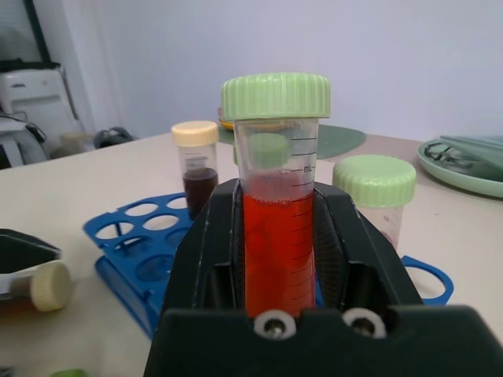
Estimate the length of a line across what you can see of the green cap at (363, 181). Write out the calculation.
Actual size ≈ 3.3 cm
Edges: (332, 181), (415, 181)
Apparent size = 415 - 332 = 83 px
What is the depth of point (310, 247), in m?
0.101
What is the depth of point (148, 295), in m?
0.166
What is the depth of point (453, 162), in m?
0.392
